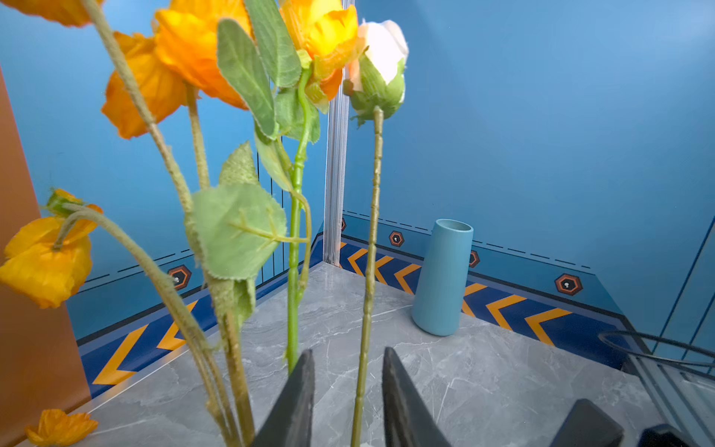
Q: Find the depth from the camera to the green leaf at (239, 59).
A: I'd estimate 9.3 cm.
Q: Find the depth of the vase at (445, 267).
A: I'd estimate 48.4 cm.
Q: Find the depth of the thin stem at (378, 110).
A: I'd estimate 17.5 cm.
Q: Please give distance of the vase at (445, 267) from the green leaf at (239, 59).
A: I'd say 47.5 cm.
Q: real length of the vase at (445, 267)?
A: I'd put the vase at (445, 267) at 22.4 cm.
